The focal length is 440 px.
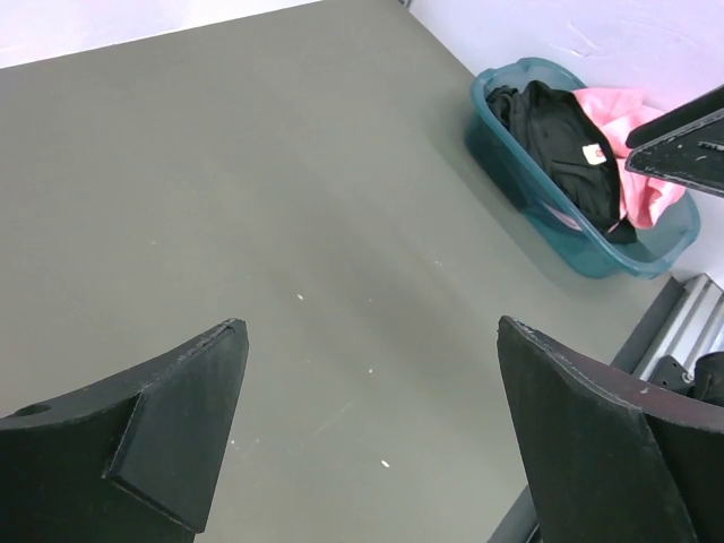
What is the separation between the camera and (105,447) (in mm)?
72

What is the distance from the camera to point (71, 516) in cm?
6.8

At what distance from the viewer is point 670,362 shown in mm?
597

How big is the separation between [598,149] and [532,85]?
14.0 cm

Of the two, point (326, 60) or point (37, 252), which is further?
point (326, 60)

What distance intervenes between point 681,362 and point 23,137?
33.58 inches

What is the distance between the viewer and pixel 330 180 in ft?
1.825

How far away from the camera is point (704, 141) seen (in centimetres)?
24.1

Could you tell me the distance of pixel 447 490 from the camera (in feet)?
1.405

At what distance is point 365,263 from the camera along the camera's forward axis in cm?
51.6

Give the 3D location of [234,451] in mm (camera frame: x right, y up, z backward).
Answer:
(-116, -156, -382)

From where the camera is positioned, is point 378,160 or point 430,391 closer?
point 430,391

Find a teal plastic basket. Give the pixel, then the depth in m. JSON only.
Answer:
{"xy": [498, 85], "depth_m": 0.656}

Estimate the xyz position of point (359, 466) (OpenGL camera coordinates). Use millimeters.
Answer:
(-8, -181, -411)

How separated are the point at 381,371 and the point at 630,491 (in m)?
0.396

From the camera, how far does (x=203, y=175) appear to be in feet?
1.636

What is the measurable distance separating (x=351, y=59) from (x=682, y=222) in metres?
0.553

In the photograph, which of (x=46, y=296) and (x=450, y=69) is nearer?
(x=46, y=296)
